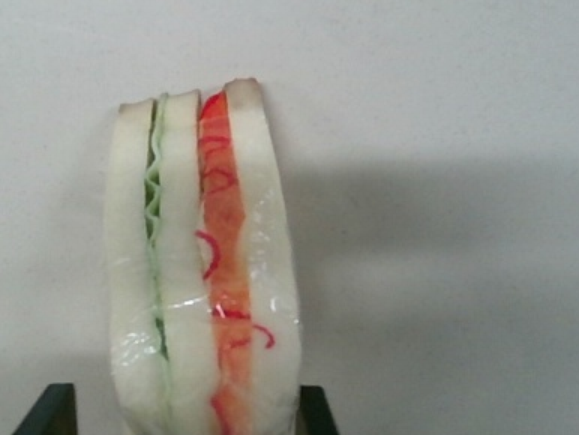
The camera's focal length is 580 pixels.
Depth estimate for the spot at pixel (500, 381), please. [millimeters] 223 millimeters
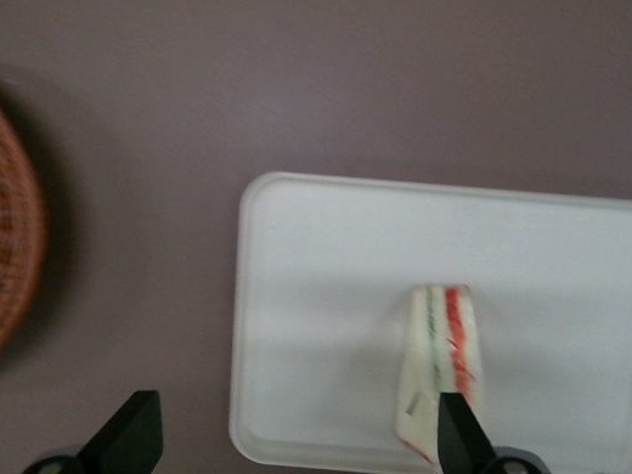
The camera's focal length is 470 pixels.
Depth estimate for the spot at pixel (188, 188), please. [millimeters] 422 millimeters
